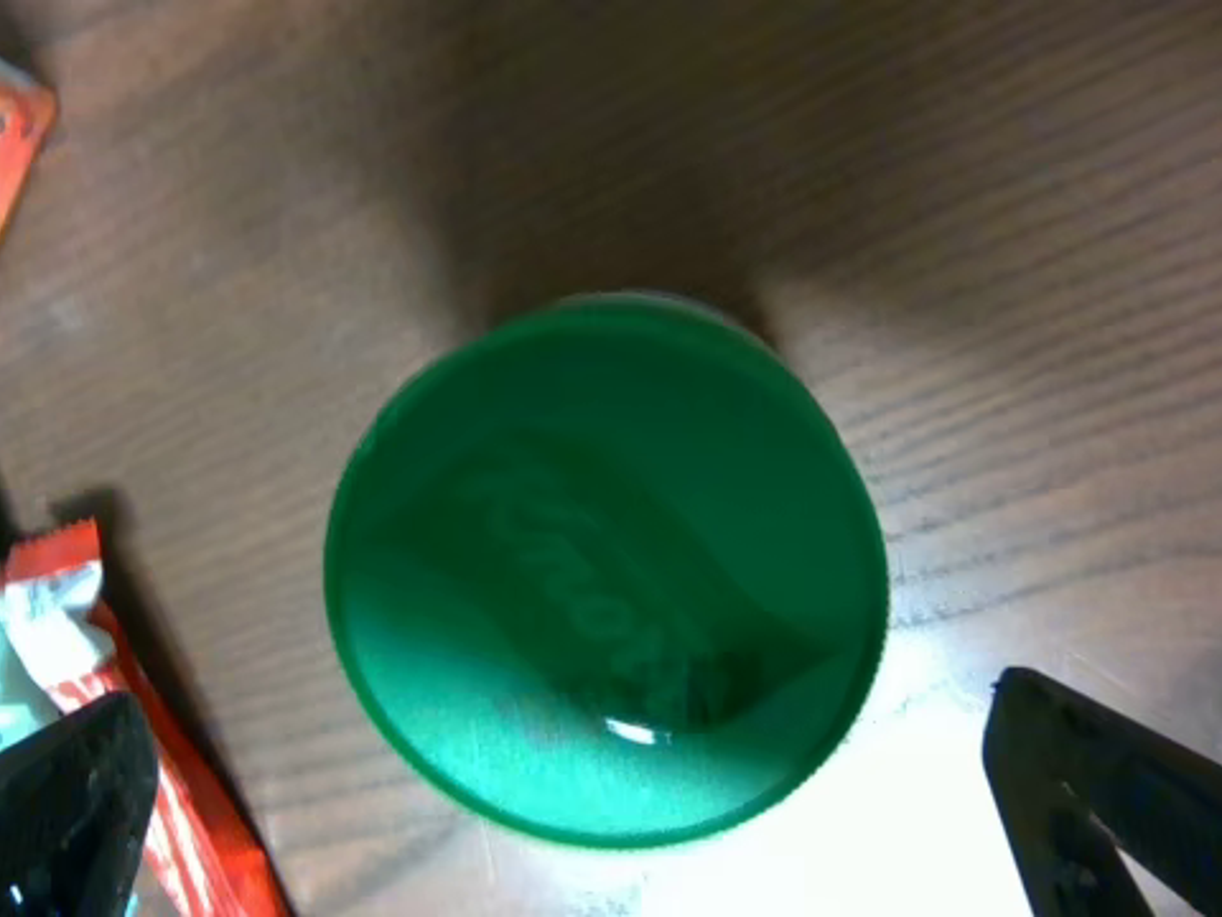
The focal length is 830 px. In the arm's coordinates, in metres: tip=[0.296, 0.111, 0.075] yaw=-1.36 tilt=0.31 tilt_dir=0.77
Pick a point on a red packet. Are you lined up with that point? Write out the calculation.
Red packet: at (207, 857)
Spot straight below the gripper: (555, 745)
Gap right in the picture ≈ -0.100 m
Gap up in the picture ≈ -0.079 m
Picture right, in the arm's axes = (cos(yaw), sin(yaw)) = (cos(-1.36), sin(-1.36)) = (0.209, -0.978)
Picture up, in the arm's axes = (-sin(yaw), cos(yaw)) = (0.978, 0.209)
Move = gap right × picture right + gap up × picture up = -0.100 × (0.209, -0.978) + (-0.079) × (0.978, 0.209) = (-0.098, 0.081) m
Goal = tip + move = (0.296, 0.111) + (-0.098, 0.081) = (0.198, 0.192) m
Distance to move = √((-0.098)² + 0.081²) = 0.127 m
Lined up (within 0.02 m)? 0.127 ≥ 0.02, so no
